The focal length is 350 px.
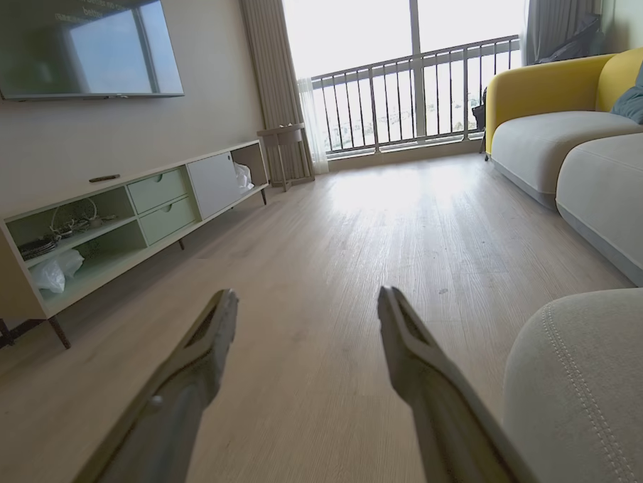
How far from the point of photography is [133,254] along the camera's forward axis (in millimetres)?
1405

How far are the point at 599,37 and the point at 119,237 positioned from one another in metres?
3.161

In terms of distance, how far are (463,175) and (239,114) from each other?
1.767 metres

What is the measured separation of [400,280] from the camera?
1197 millimetres

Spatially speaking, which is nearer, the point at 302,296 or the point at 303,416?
the point at 303,416

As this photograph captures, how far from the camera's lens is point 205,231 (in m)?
2.158

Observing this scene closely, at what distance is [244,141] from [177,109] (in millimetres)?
771

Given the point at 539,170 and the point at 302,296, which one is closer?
the point at 302,296

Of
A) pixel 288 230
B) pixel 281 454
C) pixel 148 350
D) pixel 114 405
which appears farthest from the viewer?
pixel 288 230

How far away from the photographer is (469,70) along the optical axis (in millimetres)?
2914

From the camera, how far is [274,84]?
304.4 cm

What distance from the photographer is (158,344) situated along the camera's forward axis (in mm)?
1082

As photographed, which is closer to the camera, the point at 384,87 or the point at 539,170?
the point at 539,170

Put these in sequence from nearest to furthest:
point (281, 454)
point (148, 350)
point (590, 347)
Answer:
point (590, 347) < point (281, 454) < point (148, 350)

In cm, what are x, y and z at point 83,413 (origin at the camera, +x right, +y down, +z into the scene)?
(-60.0, 43.5, 84.3)

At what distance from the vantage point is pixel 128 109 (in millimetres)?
1754

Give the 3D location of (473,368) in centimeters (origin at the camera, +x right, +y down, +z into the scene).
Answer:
(33.4, 28.0, 78.7)

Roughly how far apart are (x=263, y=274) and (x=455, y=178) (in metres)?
1.495

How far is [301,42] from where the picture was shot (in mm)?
3014

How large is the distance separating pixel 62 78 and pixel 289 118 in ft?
6.468

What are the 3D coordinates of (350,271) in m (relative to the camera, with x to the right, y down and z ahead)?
(0.109, 0.112, 1.326)

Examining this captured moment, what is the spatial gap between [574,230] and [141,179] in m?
1.660

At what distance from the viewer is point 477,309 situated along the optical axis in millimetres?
982
